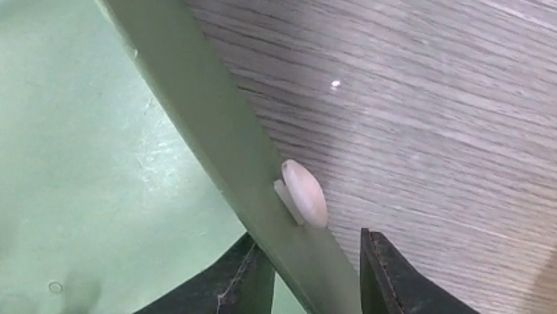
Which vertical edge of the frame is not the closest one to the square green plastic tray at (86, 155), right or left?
Right
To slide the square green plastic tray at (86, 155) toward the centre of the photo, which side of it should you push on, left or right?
Left
